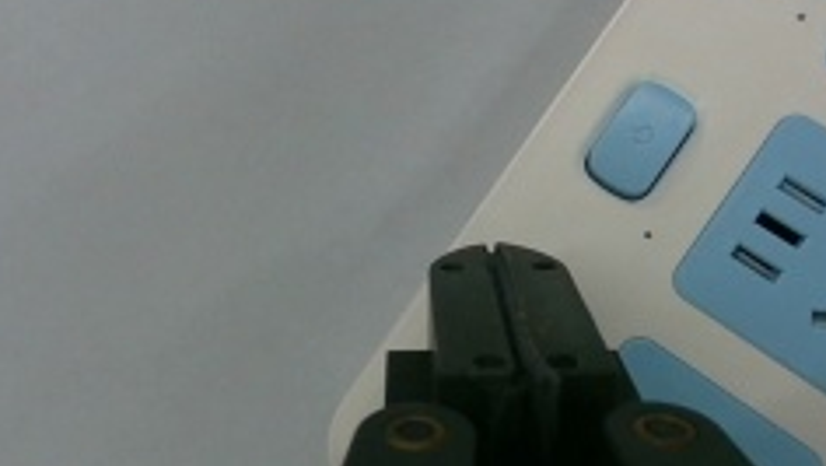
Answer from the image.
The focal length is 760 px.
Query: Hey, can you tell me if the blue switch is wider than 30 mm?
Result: no
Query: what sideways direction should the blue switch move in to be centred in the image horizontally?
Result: left
